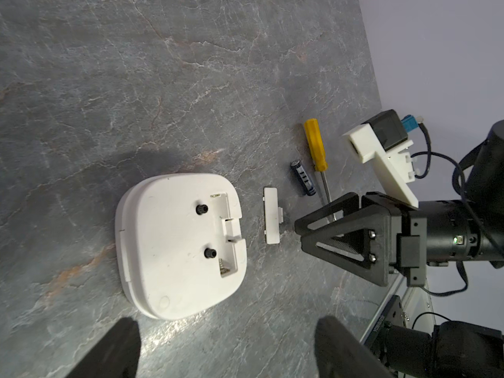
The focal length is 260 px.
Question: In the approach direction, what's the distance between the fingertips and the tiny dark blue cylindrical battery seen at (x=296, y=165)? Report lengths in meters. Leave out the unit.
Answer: 0.231

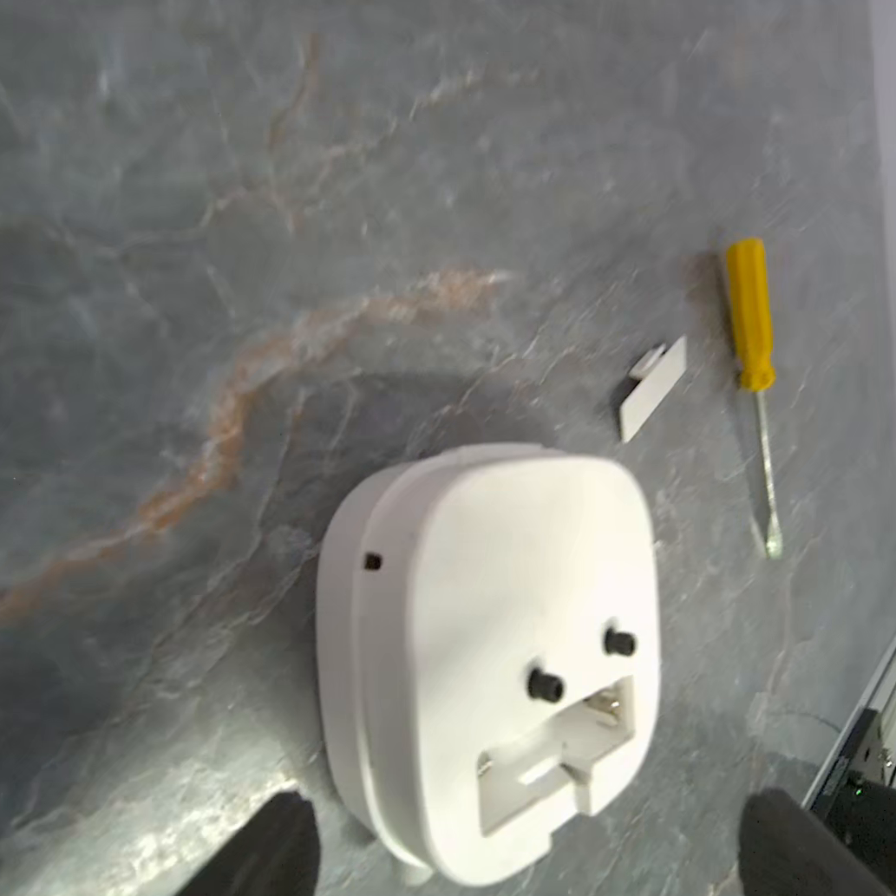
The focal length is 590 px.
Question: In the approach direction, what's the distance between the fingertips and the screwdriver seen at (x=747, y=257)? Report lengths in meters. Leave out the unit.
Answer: 0.228

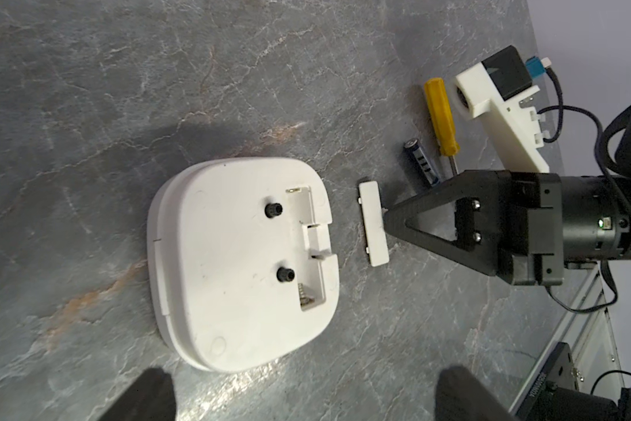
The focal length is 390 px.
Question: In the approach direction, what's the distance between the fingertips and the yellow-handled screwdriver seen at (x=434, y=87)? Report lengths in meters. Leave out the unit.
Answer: 0.275

